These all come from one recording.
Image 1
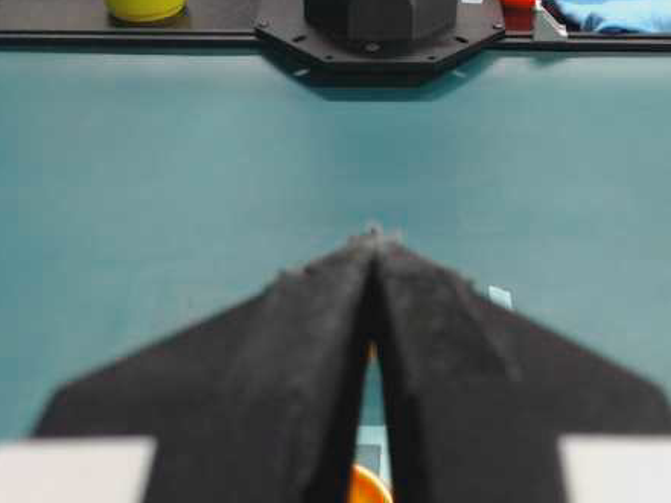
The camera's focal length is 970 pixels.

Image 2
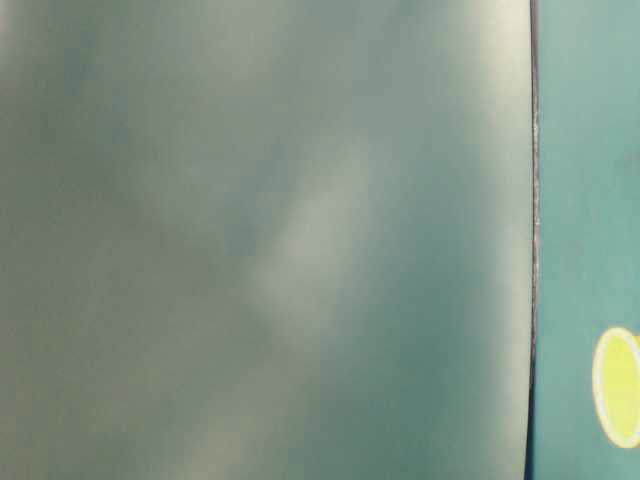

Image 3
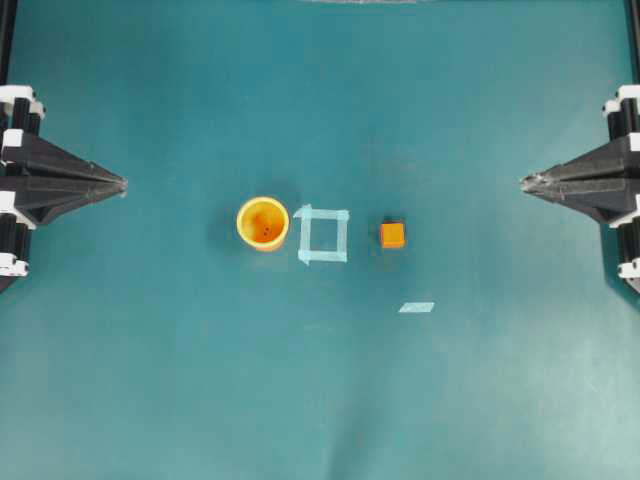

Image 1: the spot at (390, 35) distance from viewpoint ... 30 inches
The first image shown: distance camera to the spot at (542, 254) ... 23 inches
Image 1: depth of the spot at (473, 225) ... 24 inches
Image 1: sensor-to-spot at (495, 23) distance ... 31 inches
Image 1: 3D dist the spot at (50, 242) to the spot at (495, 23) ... 16 inches
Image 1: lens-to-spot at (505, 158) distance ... 26 inches
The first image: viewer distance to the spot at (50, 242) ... 23 inches
